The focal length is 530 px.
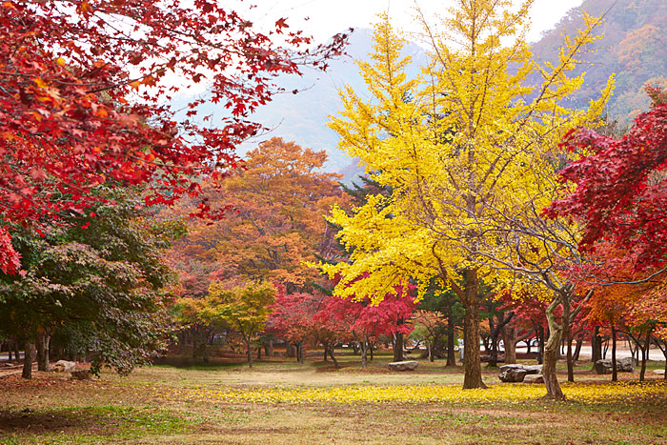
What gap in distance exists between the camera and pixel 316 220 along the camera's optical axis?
41281 millimetres

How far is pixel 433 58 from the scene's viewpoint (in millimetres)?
15828

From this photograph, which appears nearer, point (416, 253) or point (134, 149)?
point (134, 149)

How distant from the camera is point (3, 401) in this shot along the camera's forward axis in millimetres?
10734

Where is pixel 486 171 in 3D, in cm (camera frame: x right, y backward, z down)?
(441, -1516, -146)

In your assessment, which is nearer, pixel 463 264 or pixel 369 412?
pixel 369 412

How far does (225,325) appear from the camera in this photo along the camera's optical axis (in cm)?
3167

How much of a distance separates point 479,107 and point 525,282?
5427mm

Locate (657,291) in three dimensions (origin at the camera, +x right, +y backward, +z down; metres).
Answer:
(6.95, -11.26, 1.47)

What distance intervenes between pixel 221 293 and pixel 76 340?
20508mm

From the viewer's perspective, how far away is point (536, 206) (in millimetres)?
12312

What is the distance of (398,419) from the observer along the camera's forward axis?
9.55 m

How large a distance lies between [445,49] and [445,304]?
1700 centimetres

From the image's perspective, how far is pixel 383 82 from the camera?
1542cm

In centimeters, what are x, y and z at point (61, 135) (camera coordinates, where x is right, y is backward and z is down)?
(-156, -301, -50)

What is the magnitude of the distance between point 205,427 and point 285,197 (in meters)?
34.0

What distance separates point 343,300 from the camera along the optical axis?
94.3 feet

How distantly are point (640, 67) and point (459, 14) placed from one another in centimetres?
5245

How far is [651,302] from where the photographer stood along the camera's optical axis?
1138cm

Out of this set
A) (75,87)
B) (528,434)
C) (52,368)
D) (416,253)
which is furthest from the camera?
(52,368)

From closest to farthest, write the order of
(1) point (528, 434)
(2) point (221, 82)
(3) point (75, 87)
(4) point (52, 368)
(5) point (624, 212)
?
1. (3) point (75, 87)
2. (2) point (221, 82)
3. (5) point (624, 212)
4. (1) point (528, 434)
5. (4) point (52, 368)

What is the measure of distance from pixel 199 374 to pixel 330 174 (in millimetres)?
23246

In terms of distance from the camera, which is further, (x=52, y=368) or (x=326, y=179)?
(x=326, y=179)
